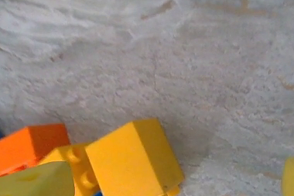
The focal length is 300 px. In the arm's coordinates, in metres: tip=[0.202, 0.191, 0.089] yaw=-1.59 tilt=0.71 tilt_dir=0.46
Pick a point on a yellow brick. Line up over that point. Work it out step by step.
Yellow brick: at (134, 168)
Going straight down, the gripper lands at: (230, 147)
Error right in the image ≈ -0.040 m
Error up in the image ≈ -0.007 m
Image right, in the arm's axes = (cos(yaw), sin(yaw)) = (cos(-1.59), sin(-1.59)) = (-0.019, -1.000)
Image up, in the arm's axes = (-sin(yaw), cos(yaw)) = (1.000, -0.019)
Move = error right × image right + error up × image up = -0.040 × (-0.019, -1.000) + (-0.007) × (1.000, -0.019) = (-0.006, 0.040) m
Target = tip + move = (0.202, 0.191) + (-0.006, 0.040) = (0.196, 0.231) m
Distance to move = √((-0.006)² + 0.040²) = 0.040 m
Lined up to begin with (within 0.02 m)? 0.040 ≥ 0.02, so no
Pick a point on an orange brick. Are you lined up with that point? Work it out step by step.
Orange brick: at (11, 152)
Going straight down, the gripper lands at: (230, 147)
Error right in the image ≈ -0.121 m
Error up in the image ≈ -0.002 m
Image right, in the arm's axes = (cos(yaw), sin(yaw)) = (cos(-1.59), sin(-1.59)) = (-0.019, -1.000)
Image up, in the arm's axes = (-sin(yaw), cos(yaw)) = (1.000, -0.019)
Move = error right × image right + error up × image up = -0.121 × (-0.019, -1.000) + (-0.002) × (1.000, -0.019) = (0.000, 0.121) m
Target = tip + move = (0.202, 0.191) + (0.000, 0.121) = (0.202, 0.312) m
Distance to move = √(0.000² + 0.121²) = 0.121 m
Lined up (within 0.02 m)? 0.121 ≥ 0.02, so no
